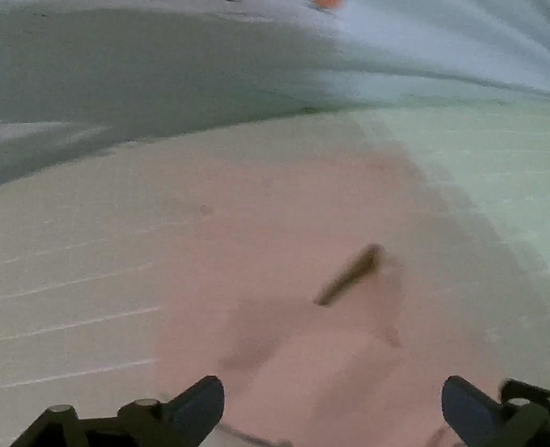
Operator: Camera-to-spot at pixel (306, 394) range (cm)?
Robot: about 23.9cm
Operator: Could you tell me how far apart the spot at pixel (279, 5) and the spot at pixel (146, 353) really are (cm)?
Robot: about 37.8cm
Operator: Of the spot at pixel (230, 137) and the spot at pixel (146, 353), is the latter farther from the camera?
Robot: no
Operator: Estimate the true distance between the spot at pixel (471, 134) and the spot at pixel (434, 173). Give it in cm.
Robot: about 12.6cm
